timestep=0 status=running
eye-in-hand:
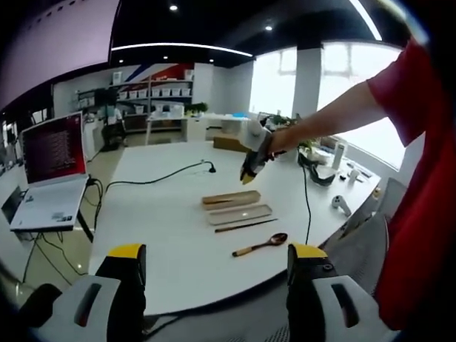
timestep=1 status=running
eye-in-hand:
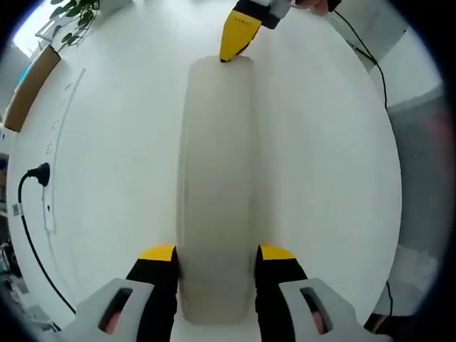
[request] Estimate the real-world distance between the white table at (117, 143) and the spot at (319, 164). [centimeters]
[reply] 20.3
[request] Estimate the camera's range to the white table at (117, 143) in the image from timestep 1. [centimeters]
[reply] 12.9
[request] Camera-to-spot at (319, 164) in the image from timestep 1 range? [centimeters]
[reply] 13.4
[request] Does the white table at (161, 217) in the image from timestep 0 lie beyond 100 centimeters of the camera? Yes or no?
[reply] No.
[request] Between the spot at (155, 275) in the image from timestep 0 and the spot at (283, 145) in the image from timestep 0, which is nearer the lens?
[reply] spot at (155, 275) in the image from timestep 0
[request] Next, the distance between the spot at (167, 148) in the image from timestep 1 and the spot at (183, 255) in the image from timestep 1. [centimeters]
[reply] 8.9
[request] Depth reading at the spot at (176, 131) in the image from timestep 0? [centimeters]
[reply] 491.6
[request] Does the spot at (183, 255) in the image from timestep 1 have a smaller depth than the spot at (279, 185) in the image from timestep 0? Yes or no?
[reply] Yes.
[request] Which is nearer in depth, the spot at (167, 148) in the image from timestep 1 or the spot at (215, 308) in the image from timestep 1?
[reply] spot at (215, 308) in the image from timestep 1
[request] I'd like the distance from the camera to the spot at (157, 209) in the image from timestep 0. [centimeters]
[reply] 50.9
